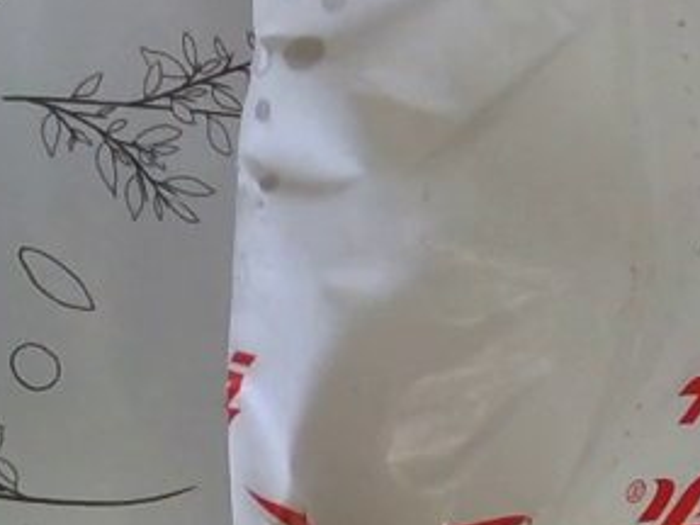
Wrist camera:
Is it more than 20 centimetres from the camera to point (317, 271)? Return a boolean.
Answer:
False
Is it the case that point (185, 419) is closer to the camera than point (565, 336)? Return a boolean.
Answer:
False
Can you estimate how far point (676, 151) is from point (275, 326)? Spell it out.
Answer:
Four centimetres
